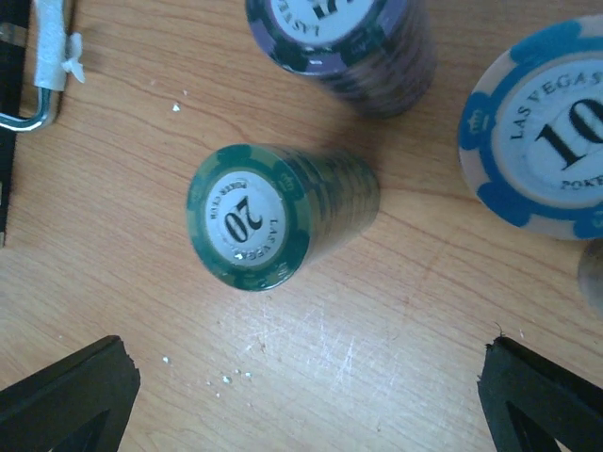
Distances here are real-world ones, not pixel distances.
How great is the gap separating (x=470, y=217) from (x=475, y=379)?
6.4 cm

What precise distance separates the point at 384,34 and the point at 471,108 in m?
0.024

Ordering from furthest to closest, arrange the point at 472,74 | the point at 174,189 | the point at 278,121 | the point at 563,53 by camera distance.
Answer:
the point at 174,189 > the point at 278,121 > the point at 472,74 > the point at 563,53

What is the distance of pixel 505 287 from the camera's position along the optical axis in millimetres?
136

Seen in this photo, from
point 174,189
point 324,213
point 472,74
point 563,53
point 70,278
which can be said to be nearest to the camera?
point 563,53

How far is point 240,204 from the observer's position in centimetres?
9.9

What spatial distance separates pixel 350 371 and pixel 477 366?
0.053 m

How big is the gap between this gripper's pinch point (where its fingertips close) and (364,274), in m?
0.069

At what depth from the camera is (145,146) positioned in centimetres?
19.8

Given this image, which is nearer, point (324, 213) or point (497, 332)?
point (324, 213)

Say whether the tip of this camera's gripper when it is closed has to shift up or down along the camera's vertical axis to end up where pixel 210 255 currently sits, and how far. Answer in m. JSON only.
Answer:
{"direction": "up", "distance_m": 0.025}

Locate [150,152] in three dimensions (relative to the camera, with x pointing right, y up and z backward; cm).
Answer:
(-8.1, 3.9, -19.7)

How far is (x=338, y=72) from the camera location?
0.084 metres

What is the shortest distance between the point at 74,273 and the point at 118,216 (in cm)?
5.8

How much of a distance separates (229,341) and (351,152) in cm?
11.4

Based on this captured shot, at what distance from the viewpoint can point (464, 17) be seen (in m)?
0.131

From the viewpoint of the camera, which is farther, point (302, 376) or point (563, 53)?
point (302, 376)

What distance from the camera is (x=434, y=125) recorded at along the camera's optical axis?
0.139m

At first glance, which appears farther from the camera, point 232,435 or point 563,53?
point 232,435

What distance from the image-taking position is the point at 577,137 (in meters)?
0.067

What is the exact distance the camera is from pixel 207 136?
181 mm

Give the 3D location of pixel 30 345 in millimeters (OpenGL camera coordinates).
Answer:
(-197, -87, -265)

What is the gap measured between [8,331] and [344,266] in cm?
27.1

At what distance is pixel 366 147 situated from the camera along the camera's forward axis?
0.495ft

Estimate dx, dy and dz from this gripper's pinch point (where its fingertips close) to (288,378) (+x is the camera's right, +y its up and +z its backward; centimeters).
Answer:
(-0.8, -4.1, -8.4)

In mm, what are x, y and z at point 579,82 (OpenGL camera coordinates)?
(50, 26, -66)

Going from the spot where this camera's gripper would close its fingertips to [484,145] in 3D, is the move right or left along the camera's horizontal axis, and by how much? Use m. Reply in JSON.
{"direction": "right", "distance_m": 0.035}
